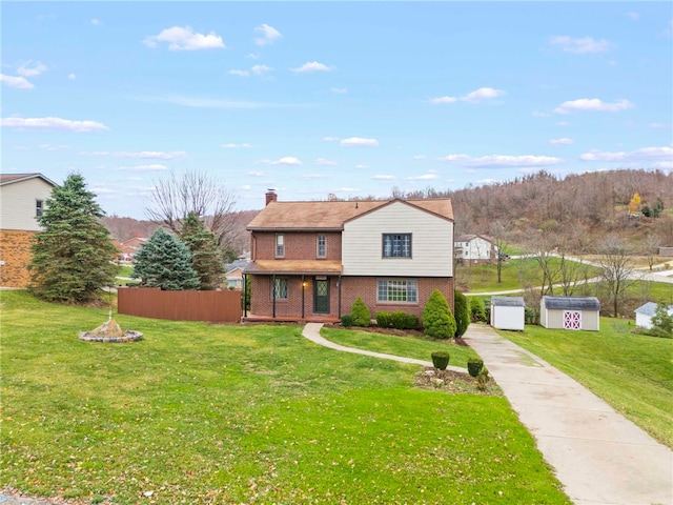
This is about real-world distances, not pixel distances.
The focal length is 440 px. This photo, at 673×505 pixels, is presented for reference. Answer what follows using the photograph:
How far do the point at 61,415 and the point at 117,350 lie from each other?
539 cm

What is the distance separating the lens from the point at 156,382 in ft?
36.5

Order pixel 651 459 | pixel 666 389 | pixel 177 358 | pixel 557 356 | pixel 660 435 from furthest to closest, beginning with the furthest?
pixel 557 356
pixel 666 389
pixel 177 358
pixel 660 435
pixel 651 459

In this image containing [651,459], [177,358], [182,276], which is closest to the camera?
[651,459]

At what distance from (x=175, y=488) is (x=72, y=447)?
238 cm

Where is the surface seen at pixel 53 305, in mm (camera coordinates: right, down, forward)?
(-14009, 2625, 21688)

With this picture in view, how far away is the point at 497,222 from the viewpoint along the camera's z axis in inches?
2982

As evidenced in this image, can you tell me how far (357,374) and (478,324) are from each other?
22553mm

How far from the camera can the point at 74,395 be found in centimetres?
982

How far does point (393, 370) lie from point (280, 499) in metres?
7.68

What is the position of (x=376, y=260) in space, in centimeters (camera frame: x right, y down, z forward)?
(211, 41, 2284)

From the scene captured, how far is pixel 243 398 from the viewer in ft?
33.8

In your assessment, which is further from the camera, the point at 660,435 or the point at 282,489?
the point at 660,435

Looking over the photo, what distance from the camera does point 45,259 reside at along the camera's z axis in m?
22.4

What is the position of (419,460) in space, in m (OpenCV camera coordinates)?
(1.41, 3.55, 7.50)

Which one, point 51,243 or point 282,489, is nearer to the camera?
point 282,489

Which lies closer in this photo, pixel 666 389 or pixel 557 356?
pixel 666 389

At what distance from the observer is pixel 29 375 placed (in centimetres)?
1092

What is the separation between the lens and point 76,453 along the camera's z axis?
24.1ft

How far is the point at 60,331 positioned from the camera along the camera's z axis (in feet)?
51.4

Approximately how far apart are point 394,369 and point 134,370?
7.55m

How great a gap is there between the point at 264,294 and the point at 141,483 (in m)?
17.2

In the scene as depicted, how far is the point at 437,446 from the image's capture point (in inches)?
317
